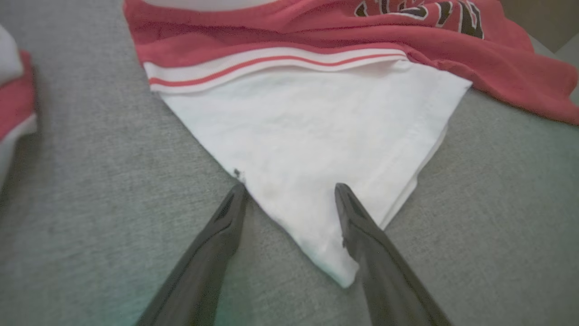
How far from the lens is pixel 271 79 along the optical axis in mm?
128

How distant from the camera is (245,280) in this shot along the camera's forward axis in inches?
3.30

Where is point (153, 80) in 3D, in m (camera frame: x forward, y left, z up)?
(0.107, 0.067, 0.045)

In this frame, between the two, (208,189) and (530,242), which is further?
(530,242)

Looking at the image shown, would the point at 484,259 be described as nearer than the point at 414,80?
Yes

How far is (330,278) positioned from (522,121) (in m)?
0.234

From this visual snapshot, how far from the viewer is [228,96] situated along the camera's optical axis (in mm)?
118

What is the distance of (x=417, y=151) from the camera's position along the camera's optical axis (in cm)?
12.6

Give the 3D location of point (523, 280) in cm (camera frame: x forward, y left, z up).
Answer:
(11.8, -13.3, -6.1)

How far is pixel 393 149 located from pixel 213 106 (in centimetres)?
10.2

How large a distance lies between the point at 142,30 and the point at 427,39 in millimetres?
184

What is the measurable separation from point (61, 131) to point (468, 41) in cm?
25.7

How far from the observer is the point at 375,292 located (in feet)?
0.219

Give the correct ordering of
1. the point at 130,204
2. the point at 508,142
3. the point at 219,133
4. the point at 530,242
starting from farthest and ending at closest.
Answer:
the point at 508,142, the point at 530,242, the point at 219,133, the point at 130,204

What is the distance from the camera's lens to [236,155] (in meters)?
0.105

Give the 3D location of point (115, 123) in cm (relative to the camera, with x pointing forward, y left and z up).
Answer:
(9.6, 7.8, 2.2)

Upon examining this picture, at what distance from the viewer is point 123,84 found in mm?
107

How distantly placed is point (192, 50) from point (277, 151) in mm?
77

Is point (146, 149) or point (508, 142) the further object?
point (508, 142)

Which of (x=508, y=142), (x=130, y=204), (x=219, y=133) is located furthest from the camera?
(x=508, y=142)

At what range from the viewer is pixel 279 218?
9.7 cm

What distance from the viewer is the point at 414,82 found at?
0.145 metres

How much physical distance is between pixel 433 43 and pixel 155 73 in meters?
0.184
